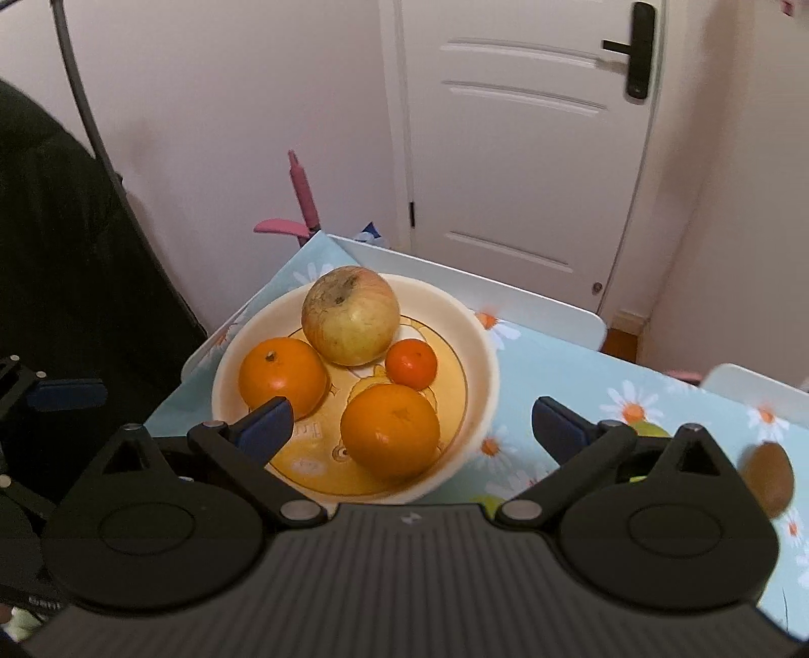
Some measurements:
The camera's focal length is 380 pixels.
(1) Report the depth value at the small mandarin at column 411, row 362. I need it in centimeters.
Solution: ~25.3 cm
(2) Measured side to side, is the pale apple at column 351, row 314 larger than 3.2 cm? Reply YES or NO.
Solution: YES
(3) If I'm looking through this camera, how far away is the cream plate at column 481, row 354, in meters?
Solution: ~0.258 m
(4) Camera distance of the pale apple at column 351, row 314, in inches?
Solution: ~9.7 in
